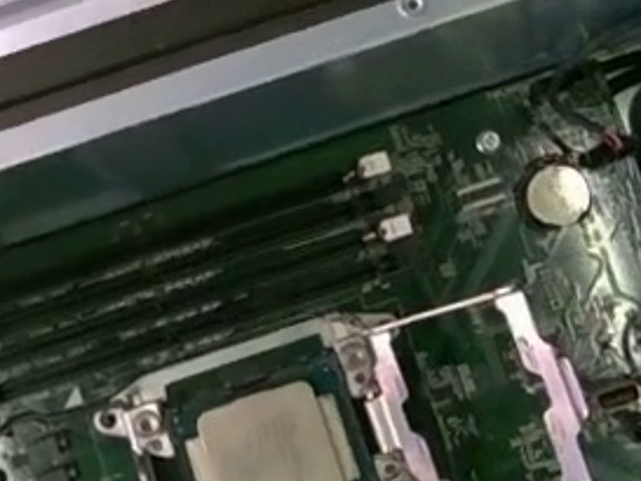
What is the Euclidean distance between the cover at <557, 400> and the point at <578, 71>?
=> ~106 mm
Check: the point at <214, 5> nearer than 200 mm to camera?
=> yes
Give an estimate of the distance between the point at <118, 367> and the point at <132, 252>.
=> ~37 mm
